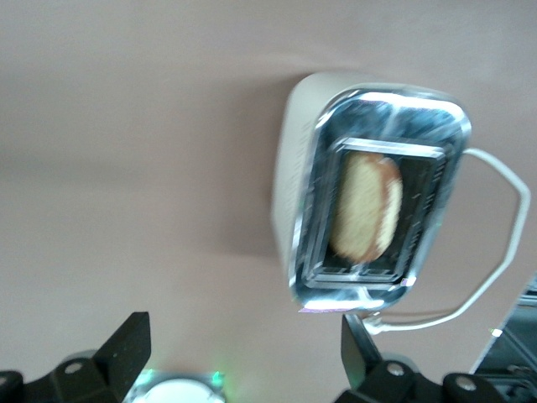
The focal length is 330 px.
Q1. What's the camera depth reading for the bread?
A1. 30.1 cm

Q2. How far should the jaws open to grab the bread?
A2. 5.9 cm

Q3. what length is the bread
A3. 10.8 cm

